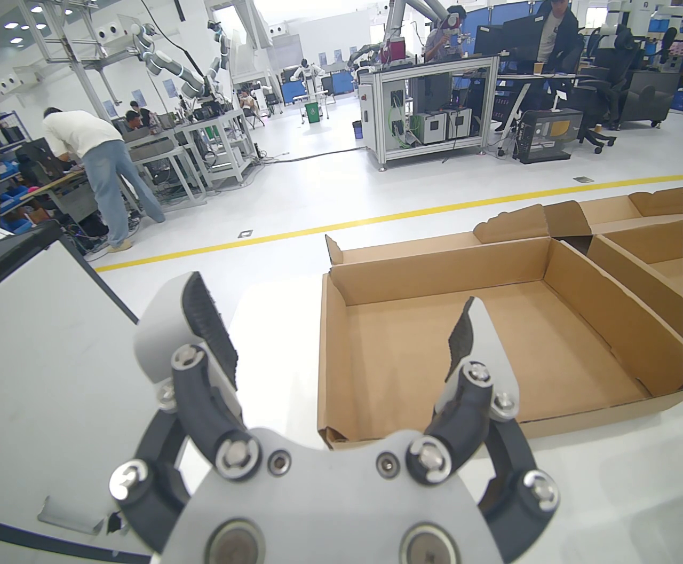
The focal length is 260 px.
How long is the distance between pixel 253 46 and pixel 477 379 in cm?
635.1

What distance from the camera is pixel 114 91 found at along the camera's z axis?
3.776m

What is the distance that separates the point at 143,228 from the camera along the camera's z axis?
115.60 inches

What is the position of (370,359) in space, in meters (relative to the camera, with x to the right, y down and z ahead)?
(0.045, 0.090, 0.313)

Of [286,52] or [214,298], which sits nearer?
[214,298]

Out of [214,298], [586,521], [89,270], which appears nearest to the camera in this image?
[586,521]

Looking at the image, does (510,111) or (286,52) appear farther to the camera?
(286,52)

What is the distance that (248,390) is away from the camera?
0.321m

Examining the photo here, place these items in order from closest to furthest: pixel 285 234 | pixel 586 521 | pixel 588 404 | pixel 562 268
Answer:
pixel 586 521
pixel 588 404
pixel 562 268
pixel 285 234

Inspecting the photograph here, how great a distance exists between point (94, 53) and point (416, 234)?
475.9cm

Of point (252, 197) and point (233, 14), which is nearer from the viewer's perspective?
point (252, 197)

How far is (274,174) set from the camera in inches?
138.46

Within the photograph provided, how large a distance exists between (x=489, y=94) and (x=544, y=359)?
333.2 centimetres

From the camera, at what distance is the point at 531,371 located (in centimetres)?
26.3

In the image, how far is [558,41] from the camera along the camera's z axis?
81.20 inches

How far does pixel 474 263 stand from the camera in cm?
35.8

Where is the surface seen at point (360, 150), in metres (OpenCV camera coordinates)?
(0.404, -1.961, 3.654)

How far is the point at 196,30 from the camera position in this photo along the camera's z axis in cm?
347.3

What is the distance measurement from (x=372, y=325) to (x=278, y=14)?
676.9 centimetres

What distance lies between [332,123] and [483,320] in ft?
19.848

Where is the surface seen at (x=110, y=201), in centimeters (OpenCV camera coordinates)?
(-211.9, -80.7, 231.2)

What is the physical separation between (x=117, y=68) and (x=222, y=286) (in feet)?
15.757

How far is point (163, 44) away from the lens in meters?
3.081
